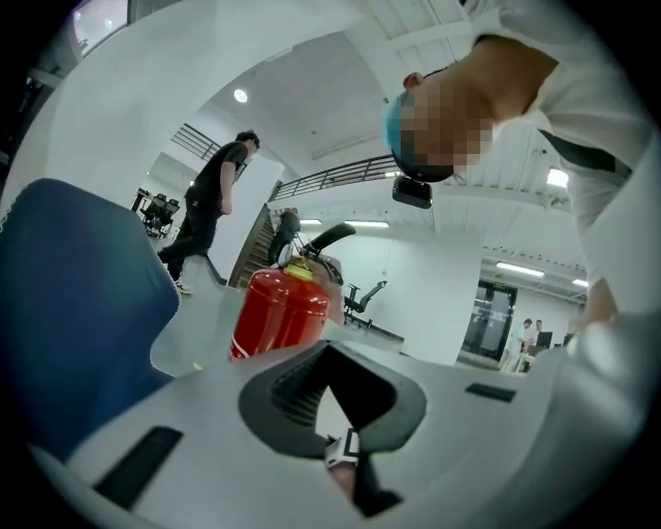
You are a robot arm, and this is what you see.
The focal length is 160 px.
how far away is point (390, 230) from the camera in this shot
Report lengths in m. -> Roughly 3.46 meters.
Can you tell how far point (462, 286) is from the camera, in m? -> Roughly 2.24 meters.
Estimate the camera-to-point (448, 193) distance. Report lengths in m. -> Roughly 1.73 meters.
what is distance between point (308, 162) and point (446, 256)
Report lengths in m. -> Roughly 6.64 meters.
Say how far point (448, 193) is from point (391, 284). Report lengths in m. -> Roughly 1.95 meters.
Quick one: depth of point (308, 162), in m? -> Roughly 6.29 meters.
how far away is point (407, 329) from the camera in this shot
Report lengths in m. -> Roughly 2.58 meters.
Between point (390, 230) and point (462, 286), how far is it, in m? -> Roughly 1.92 meters.
